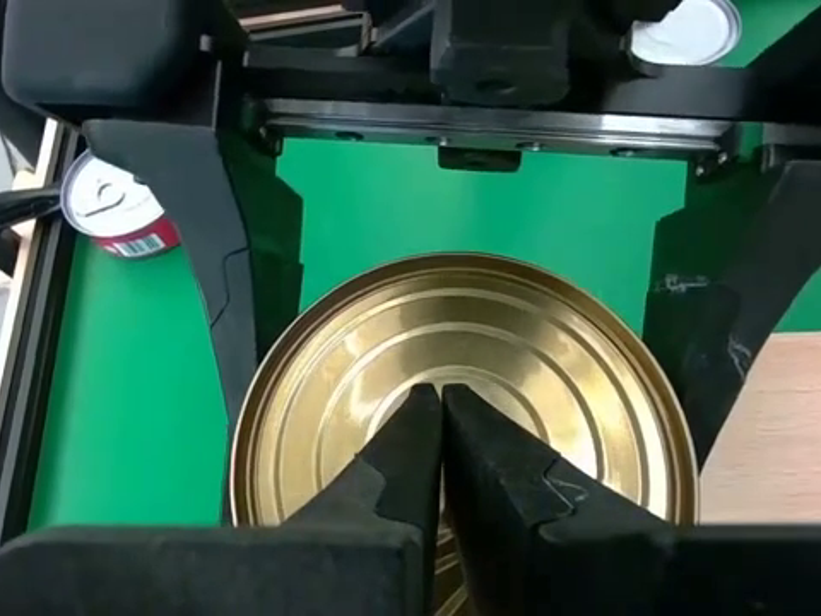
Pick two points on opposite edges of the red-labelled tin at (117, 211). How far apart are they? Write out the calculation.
Actual size ≈ 7.1 cm
Edge pixels: (67, 174), (167, 249)
Size in pixels = √((167 − 67)² + (249 − 174)²) = 125 px
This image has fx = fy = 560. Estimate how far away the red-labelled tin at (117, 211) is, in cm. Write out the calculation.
Distance from the camera = focal length × actual size / size in pixels = 560 × 7.1 / 125 = 31.8 cm
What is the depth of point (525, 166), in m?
0.33
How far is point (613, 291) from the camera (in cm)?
29.2
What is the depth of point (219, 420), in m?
0.29
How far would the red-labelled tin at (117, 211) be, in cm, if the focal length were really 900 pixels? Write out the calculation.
Distance from the camera = focal length × actual size / size in pixels = 900 × 7.1 / 125 = 51.1 cm
